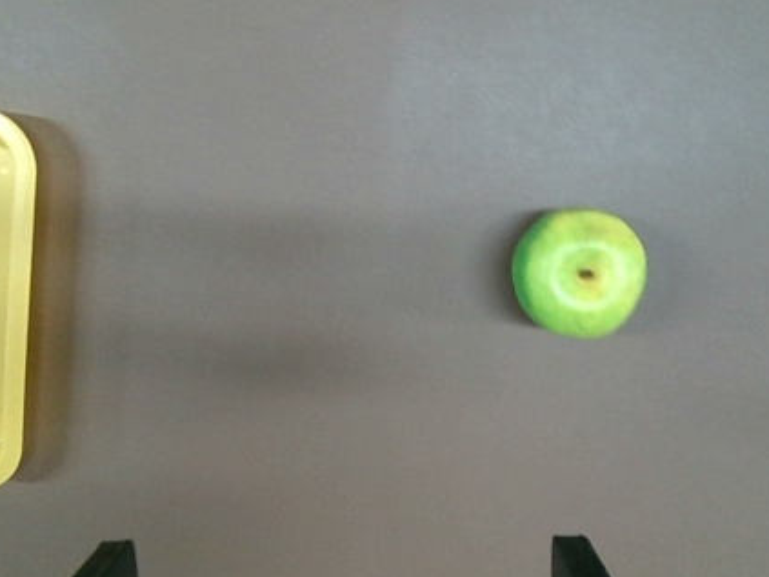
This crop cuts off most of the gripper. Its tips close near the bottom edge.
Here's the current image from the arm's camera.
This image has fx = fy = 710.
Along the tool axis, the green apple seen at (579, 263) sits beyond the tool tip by 9.7 in.
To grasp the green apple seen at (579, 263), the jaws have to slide right.
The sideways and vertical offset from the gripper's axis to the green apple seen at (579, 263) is 4.7 in right and 1.9 in up.
